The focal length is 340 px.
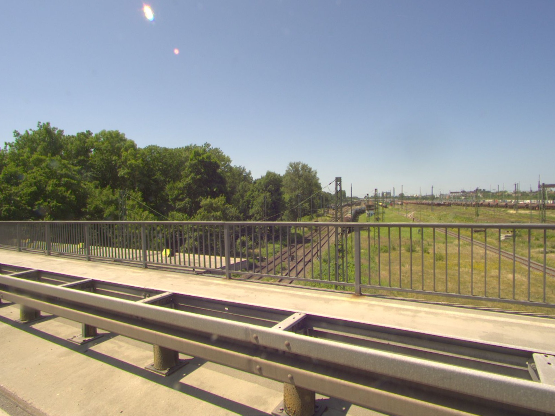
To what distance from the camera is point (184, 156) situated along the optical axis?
2827 inches

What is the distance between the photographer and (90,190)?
49.2 metres

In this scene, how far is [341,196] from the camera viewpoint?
23.4 m

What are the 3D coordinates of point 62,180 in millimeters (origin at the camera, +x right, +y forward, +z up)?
(-29680, 46077, 3731)

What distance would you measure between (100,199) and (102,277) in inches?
1875

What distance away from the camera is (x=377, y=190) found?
63580mm

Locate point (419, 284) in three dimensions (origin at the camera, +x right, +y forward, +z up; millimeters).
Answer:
(15922, 38680, -8315)

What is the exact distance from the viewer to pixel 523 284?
37.9m

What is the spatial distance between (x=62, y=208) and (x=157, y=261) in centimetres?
4109

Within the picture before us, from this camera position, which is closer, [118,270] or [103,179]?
[118,270]

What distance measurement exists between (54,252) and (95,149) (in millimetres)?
66062

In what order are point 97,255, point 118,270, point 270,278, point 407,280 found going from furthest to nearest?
point 270,278 > point 407,280 > point 97,255 > point 118,270

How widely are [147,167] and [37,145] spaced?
2055cm

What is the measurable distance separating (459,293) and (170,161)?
6008 centimetres

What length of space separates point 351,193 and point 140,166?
42453mm

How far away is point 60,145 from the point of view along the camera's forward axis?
189 ft

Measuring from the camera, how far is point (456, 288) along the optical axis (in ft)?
121

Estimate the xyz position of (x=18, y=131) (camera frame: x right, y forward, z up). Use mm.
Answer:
(-45402, 58333, 12834)

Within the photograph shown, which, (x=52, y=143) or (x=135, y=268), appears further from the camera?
(x=52, y=143)

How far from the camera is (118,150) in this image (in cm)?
6276

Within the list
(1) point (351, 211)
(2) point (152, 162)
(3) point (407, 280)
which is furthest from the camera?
(2) point (152, 162)

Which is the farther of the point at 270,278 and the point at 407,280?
the point at 270,278

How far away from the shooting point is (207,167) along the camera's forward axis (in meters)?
70.4
